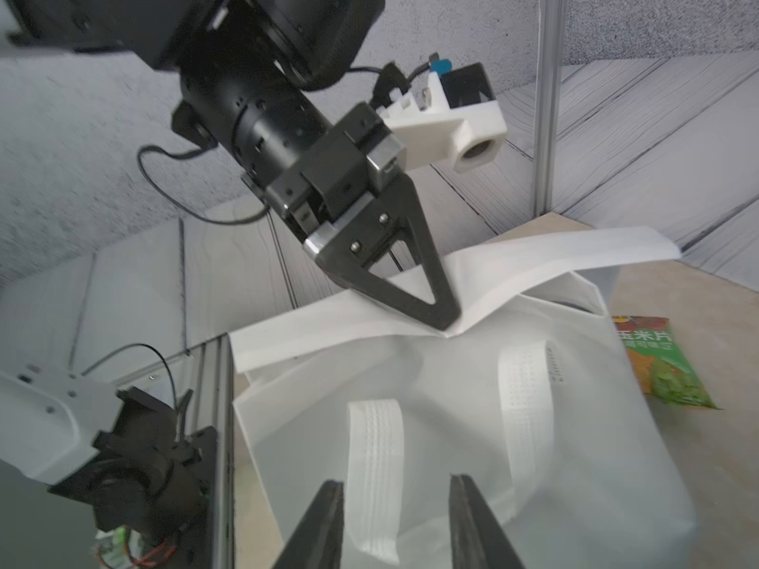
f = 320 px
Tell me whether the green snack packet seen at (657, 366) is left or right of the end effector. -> Right, that's it.
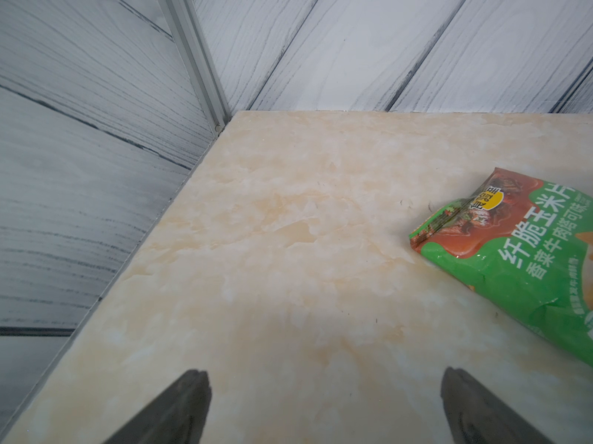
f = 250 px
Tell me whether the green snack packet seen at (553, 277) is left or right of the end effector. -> Right, that's it.
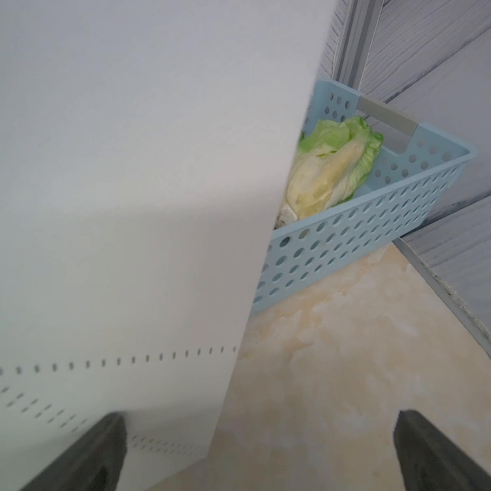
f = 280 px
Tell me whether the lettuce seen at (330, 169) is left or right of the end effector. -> Right, that's it.
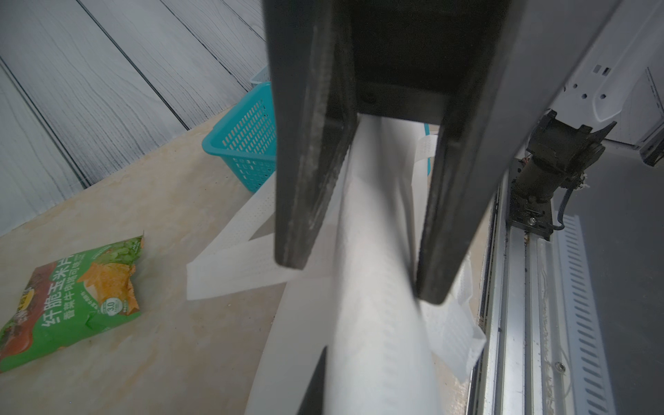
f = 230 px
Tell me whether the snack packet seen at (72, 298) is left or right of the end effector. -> Left, that's it.
